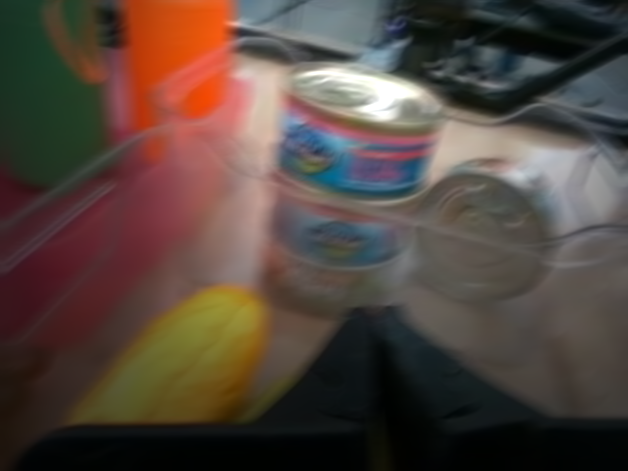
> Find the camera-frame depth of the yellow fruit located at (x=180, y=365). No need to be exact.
approximately 16 centimetres
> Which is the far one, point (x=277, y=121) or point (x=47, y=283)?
point (x=277, y=121)
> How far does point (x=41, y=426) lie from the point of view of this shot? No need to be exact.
approximately 19 centimetres
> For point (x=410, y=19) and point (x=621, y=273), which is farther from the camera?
point (x=410, y=19)
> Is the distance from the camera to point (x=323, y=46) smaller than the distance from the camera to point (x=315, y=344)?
no
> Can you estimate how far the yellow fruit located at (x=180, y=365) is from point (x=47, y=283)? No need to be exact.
approximately 8 centimetres
